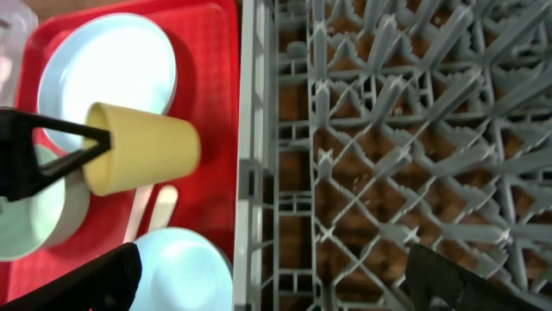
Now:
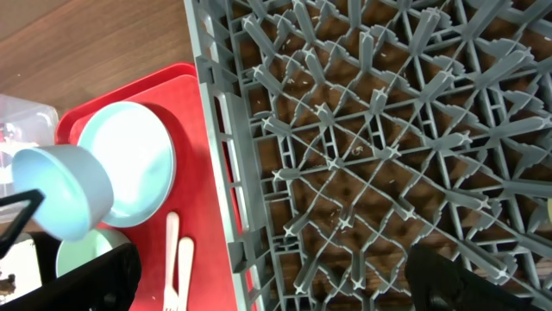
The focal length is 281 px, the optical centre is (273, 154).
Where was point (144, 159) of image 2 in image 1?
[136, 83]
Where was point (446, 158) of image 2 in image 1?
[500, 130]
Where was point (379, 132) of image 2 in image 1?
[428, 90]
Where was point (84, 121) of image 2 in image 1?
[73, 29]
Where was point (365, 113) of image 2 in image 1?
[414, 67]
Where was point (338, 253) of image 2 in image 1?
[356, 226]
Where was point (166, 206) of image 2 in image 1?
hidden
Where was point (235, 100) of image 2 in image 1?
[272, 23]
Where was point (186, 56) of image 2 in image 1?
out of view
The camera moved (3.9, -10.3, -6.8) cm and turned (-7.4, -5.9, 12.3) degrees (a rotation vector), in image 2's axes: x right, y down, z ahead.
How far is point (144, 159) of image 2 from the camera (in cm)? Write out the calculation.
Match in image 1: (136, 83)
Lens distortion: small
Without the rotation = (136, 83) rotated by (7.4, 5.9, -12.3) degrees = (151, 75)
Shift in y = 75 - 159 = -84 px
Pixels from centre = 75 - 154 = -79 px
Depth = (focal length × move down - pixels from centre × move ahead) / shift = (281 × (-10.3) - (-79) × (-6.8)) / (-84) = (-2894.3 - 537.2) / (-84) = -3431.5 / (-84) = 40.9 cm
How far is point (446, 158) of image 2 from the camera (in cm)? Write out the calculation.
Match in image 1: (500, 130)
Lens distortion: small
Without the rotation = (500, 130) rotated by (7.4, 5.9, -12.3) degrees = (545, 31)
Shift in y = 31 - 158 = -127 px
Pixels from centre = 31 - 154 = -123 px
Depth = (focal length × move down - pixels from centre × move ahead) / shift = (281 × (-10.3) - (-123) × (-6.8)) / (-127) = (-2894.3 - 836.4) / (-127) = -3730.7 / (-127) = 29.4 cm
